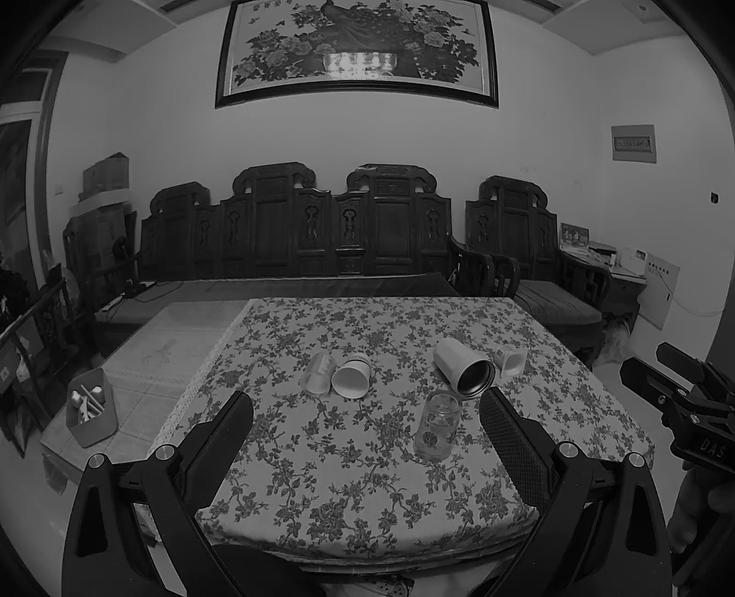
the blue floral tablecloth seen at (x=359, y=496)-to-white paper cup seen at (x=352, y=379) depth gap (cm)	18.4
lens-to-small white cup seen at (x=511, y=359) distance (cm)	56.6
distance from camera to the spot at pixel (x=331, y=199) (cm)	152.9
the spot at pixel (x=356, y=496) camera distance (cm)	33.4
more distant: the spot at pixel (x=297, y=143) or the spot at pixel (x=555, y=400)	spot at pixel (x=297, y=143)
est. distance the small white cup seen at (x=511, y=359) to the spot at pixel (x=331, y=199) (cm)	133.4
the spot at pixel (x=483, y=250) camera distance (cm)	160.8
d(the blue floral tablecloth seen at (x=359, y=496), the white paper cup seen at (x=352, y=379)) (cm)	22.7
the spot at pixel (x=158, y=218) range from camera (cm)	148.2
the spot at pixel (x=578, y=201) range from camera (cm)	150.5
